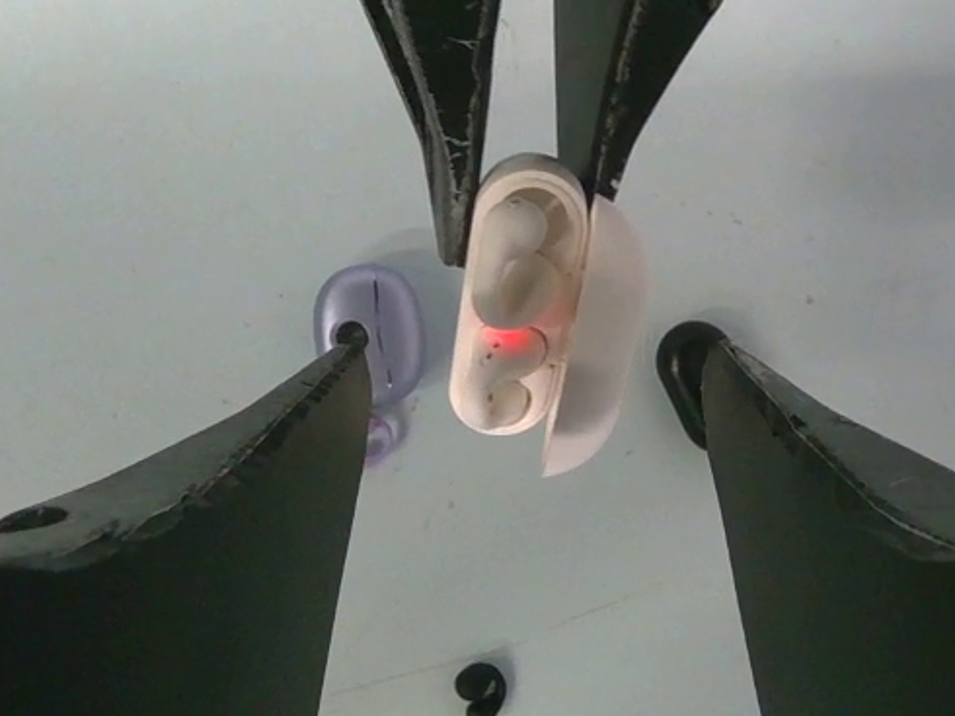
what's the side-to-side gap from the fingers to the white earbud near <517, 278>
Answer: 4 millimetres to the left
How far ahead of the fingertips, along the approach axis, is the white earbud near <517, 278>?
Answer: 26 millimetres
